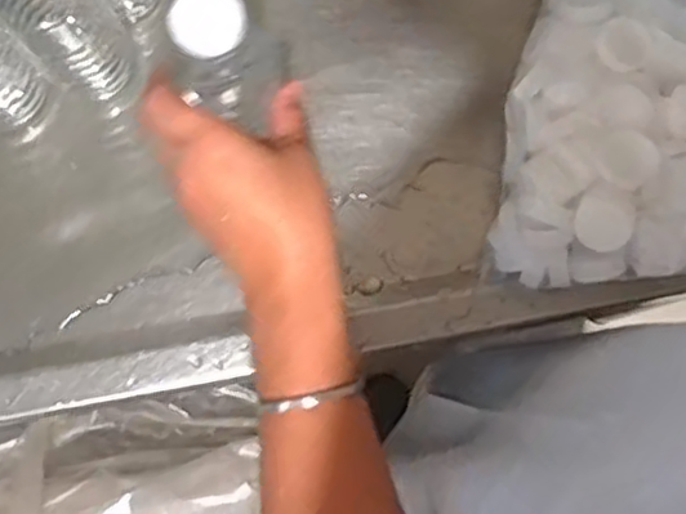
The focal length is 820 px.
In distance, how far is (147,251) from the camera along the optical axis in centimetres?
51.2

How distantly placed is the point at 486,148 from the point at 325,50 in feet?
0.410

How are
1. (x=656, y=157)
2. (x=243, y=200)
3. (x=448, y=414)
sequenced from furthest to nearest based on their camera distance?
(x=448, y=414)
(x=656, y=157)
(x=243, y=200)

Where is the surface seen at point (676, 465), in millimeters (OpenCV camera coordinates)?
(105, 64, 267)

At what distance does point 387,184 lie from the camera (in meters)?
0.516

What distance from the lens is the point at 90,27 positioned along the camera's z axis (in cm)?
51.5

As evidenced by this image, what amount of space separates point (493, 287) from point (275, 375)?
16.2cm

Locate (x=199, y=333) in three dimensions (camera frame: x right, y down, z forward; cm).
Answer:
(-8.4, 4.3, 49.3)

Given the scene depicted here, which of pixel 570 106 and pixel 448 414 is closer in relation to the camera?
pixel 570 106

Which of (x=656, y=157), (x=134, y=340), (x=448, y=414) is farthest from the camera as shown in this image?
(x=448, y=414)

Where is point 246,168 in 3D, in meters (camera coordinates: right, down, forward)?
(-0.047, -0.044, 0.399)

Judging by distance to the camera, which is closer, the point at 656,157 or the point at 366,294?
the point at 656,157

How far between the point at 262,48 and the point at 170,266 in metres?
0.151

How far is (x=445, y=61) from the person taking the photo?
53.9cm

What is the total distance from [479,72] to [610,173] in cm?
13.3

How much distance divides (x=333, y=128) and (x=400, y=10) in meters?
0.100

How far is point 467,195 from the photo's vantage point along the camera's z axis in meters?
0.513

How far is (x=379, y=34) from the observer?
0.540 meters

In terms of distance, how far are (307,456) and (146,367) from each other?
0.154m

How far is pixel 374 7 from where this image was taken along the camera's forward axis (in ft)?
1.778

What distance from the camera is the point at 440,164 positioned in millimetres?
518

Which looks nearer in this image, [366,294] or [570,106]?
[570,106]

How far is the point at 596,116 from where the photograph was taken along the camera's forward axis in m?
0.450
